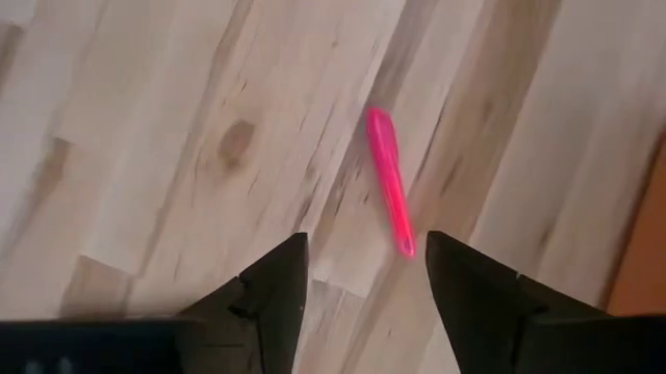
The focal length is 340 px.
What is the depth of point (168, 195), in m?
0.209
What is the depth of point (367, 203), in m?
0.204
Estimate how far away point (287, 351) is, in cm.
8.1
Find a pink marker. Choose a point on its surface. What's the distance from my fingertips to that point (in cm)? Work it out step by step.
Where the fingertips would meet: at (372, 244), depth ≈ 10.9 cm
Pink marker: at (390, 195), depth ≈ 19.7 cm
Forward = object depth - fingertip depth = 19.7 - 10.9 = 8.8 cm
Right of the fingertips ≈ 1.9 cm
Down from the fingertips ≈ -1.4 cm
Distance = √(forward² + right² + down²) = √(8.8² + 1.9² + (-1.4)²) = 9.1 cm
